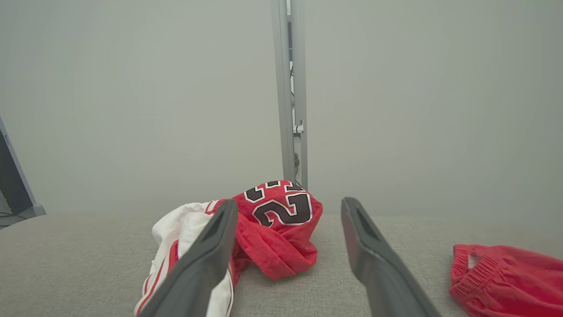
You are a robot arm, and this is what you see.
### Guess how far pixel column 533, row 192 is from the lens. Answer in centimeters. Number only.
63.1

### Compute the depth of pixel column 51, row 267 in camera coordinates. Answer in centimeters. Number only.
34.7

### pixel column 208, row 177 vs pixel column 299, row 194, which is further away
pixel column 208, row 177

### Need depth of pixel column 462, row 195 from the camera. Answer in centimeters. Number only.
67.2

### Depth of pixel column 125, row 146 from the viewer (centimeters)? Number only.
80.5

### the depth at pixel column 338, row 112 (centimeters)? Number only.
68.0

### How distant is pixel column 208, row 177 from pixel column 125, row 146 (centimeters)? Number only.
27.8

### How far is pixel column 338, row 112 from pixel column 533, row 192 (centimeters)? Number only.
54.9

